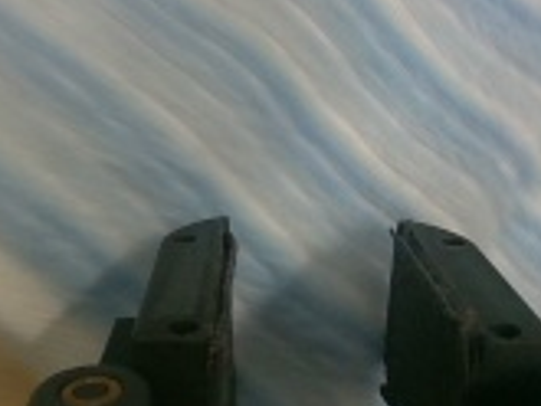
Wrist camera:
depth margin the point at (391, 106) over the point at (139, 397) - 0.063m
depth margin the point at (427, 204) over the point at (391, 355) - 0.029m
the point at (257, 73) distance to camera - 0.130m
